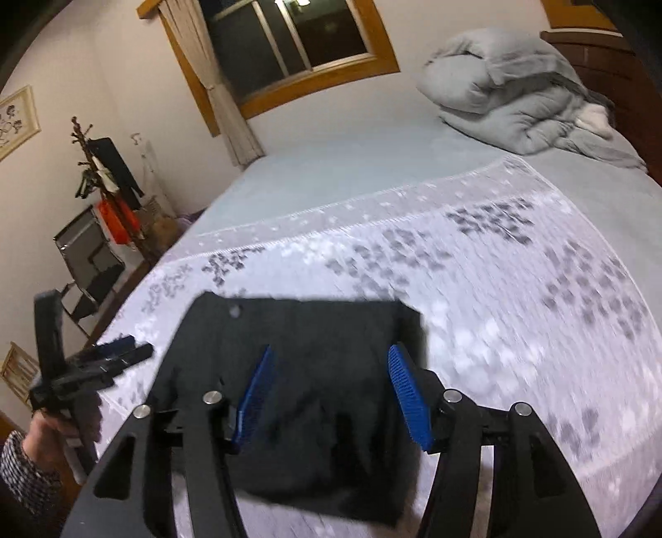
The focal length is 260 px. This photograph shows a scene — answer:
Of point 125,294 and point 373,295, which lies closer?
point 373,295

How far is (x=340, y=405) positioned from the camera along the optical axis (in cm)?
17.3

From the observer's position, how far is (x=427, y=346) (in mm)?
260

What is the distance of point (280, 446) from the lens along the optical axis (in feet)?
0.532

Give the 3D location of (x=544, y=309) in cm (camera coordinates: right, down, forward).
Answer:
(25.8, 3.4, 22.2)

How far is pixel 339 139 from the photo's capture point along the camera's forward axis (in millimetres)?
1248

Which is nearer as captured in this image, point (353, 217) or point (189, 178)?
point (353, 217)

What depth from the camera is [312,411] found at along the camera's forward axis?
17.5 centimetres

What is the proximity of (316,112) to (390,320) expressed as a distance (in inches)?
78.24

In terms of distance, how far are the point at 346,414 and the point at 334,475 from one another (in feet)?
0.156

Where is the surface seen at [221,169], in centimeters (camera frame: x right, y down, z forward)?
(-104.7, -107.9, 211.5)

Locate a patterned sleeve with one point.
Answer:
(20,475)

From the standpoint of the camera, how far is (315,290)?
1.323ft

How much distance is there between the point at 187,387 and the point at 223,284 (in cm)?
32.9

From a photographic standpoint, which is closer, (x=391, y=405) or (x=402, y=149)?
(x=391, y=405)

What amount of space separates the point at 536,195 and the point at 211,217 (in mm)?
1105

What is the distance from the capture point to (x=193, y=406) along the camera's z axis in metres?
0.068

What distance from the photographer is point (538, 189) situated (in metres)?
0.383
